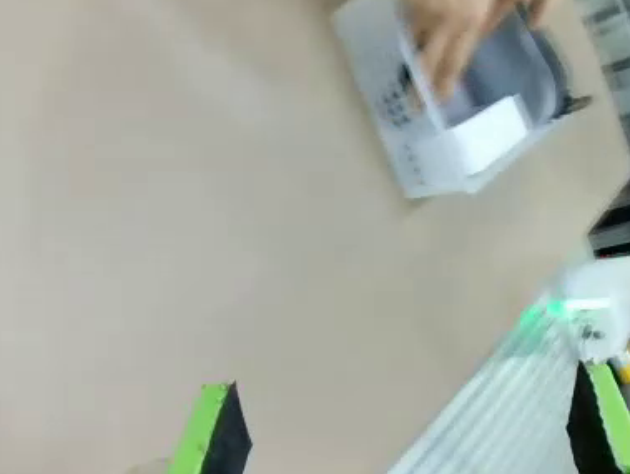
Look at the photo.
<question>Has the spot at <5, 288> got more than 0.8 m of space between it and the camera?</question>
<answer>No.</answer>
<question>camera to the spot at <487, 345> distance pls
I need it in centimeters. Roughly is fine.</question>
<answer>62 cm.</answer>
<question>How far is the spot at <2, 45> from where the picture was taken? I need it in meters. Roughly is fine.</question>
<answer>0.34 m.</answer>
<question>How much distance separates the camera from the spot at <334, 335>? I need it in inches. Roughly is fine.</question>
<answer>19 in.</answer>
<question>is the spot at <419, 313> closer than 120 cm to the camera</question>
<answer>Yes.</answer>
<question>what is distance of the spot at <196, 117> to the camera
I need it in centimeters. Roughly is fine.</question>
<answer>43 cm.</answer>
